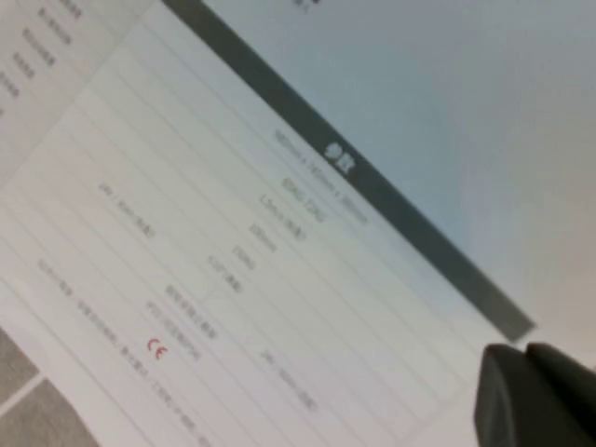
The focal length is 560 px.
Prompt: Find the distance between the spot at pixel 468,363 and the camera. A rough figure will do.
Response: 6 in from the camera.

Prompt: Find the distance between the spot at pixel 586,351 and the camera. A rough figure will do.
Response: 6 in from the camera.

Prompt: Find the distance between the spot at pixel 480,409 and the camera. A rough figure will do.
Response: 5 in from the camera.

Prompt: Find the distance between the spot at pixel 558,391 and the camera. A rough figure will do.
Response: 4 in from the camera.

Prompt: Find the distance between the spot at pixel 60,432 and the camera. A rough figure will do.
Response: 8 in from the camera.

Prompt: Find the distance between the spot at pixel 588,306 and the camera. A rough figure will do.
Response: 6 in from the camera.

